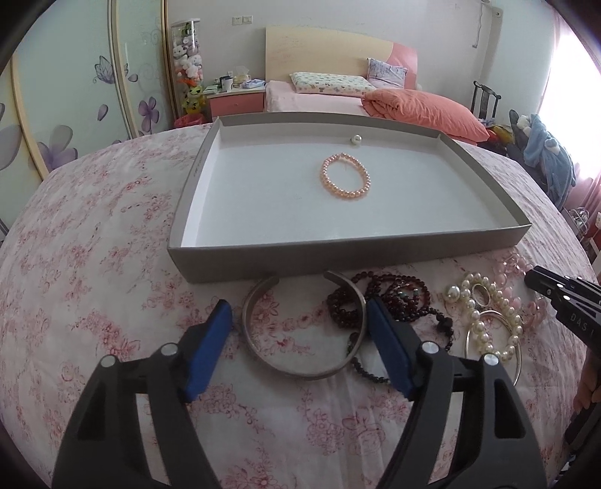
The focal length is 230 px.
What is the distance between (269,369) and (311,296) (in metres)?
0.049

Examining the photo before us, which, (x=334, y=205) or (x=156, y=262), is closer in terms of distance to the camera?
(x=156, y=262)

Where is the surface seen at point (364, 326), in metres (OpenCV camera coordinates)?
(0.035, 0.043, 0.116)

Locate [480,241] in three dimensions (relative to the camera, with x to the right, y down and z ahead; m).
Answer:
(0.145, -0.003, 0.144)

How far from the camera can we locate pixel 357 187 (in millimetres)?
203

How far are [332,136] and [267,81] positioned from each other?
6.177 ft

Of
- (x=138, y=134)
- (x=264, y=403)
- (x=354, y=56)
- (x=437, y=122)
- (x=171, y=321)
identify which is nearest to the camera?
(x=264, y=403)

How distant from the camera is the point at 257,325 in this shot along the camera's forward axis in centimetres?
12.2

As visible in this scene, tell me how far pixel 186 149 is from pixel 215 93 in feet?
5.455

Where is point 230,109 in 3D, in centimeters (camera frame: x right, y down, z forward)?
(-54.9, -107.7, 154.2)

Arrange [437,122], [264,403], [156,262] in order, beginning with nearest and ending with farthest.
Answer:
1. [264,403]
2. [156,262]
3. [437,122]

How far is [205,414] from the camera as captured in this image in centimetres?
8.6

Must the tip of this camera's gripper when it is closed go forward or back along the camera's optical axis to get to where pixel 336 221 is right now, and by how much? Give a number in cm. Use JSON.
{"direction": "forward", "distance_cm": 4.4}

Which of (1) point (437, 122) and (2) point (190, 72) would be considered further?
(2) point (190, 72)

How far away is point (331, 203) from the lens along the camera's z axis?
18.8cm

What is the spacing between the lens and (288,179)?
0.673 feet

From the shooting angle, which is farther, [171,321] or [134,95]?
[134,95]

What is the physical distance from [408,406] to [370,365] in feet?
0.113

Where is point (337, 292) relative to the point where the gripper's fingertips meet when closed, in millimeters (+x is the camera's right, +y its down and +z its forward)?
(23, -7, 3)

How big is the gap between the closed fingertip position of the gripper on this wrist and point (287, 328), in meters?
0.015

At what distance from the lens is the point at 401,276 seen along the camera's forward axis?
0.143 metres

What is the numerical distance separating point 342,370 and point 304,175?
0.549 ft

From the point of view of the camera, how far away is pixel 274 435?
0.083 metres

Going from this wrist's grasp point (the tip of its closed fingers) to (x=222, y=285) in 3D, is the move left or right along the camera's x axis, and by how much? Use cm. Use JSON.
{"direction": "left", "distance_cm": 4.7}

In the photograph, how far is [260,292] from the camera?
131 mm

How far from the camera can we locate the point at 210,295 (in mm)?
131

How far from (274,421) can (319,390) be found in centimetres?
2.9
